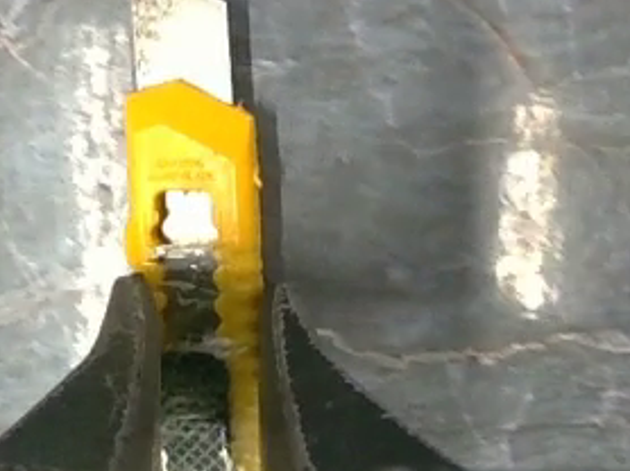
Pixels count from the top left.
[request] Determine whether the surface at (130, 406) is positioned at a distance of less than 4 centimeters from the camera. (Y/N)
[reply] N
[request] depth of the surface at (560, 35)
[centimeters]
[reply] approx. 14.3 centimeters
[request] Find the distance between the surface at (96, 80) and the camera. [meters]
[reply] approx. 0.151 meters
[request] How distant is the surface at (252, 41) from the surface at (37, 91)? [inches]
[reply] approx. 1.6 inches
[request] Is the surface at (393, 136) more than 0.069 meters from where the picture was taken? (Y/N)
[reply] Y
